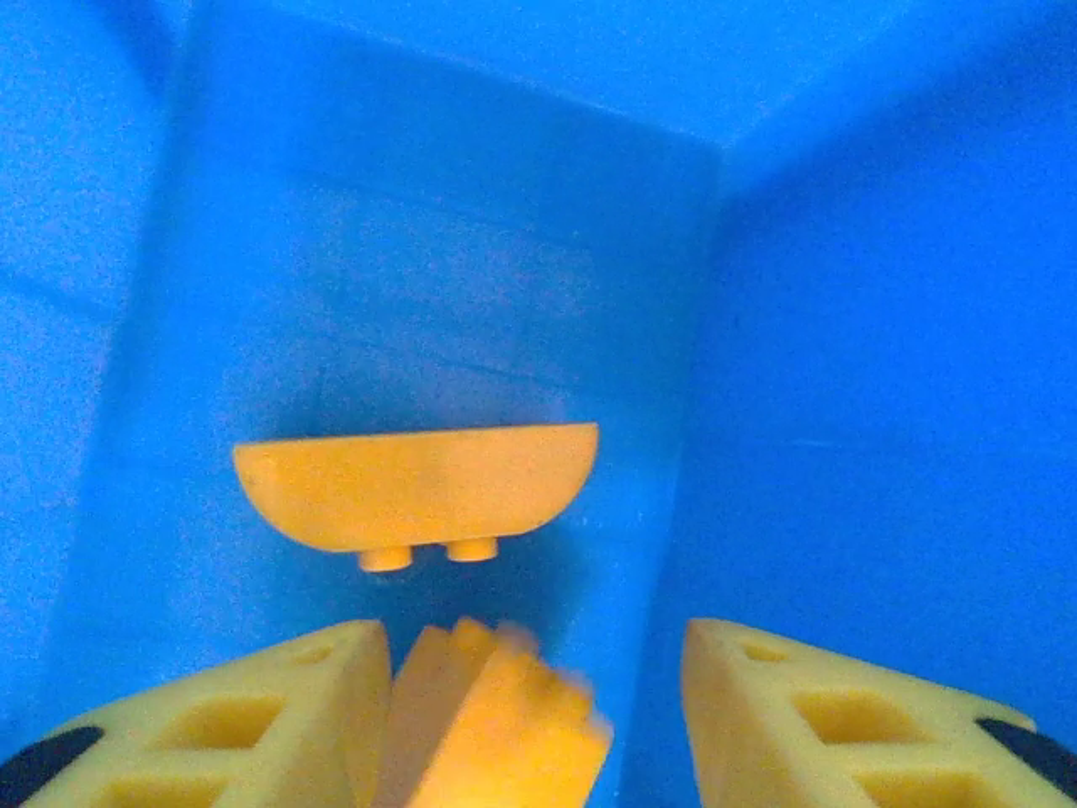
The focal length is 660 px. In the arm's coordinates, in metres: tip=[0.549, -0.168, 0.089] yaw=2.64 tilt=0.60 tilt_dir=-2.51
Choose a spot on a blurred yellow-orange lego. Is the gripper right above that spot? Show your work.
Blurred yellow-orange lego: pixel (497, 724)
Where the gripper would land: (461, 583)
Error right in the picture ≈ -0.001 m
Error up in the picture ≈ -0.017 m
Picture right, in the arm's axes = (cos(yaw), sin(yaw)) = (cos(2.64), sin(2.64)) = (-0.877, 0.481)
Picture up, in the arm's axes = (-sin(yaw), cos(yaw)) = (-0.481, -0.877)
Move = error right × picture right + error up × picture up = -0.001 × (-0.877, 0.481) + (-0.017) × (-0.481, -0.877) = (0.009, 0.014) m
Goal = tip + move = (0.549, -0.168) + (0.009, 0.014) = (0.558, -0.154) m
Length of the move = √(0.009² + 0.014²) = 0.017 m
Lined up (within 0.02 m)? 0.017 < 0.02, so yes
